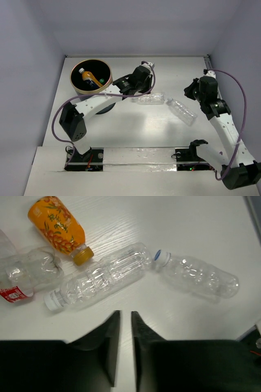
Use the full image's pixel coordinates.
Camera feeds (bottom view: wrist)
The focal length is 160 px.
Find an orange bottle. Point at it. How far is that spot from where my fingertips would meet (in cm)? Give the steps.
Where the fingertips would meet: at (125, 313), depth ≈ 14.9 cm
Orange bottle: at (57, 226), depth ≈ 25.6 cm
Ahead = object depth − fingertip depth = 25.6 − 14.9 = 10.7 cm
Right of the fingertips ≈ -11.5 cm
Down from the fingertips ≈ -12.9 cm
Total distance = √(ahead² + right² + down²) = √(10.7² + (-11.5)² + (-12.9)²) = 20.3 cm
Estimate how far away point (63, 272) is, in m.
0.291
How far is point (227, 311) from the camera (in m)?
0.432
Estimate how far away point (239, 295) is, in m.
0.442
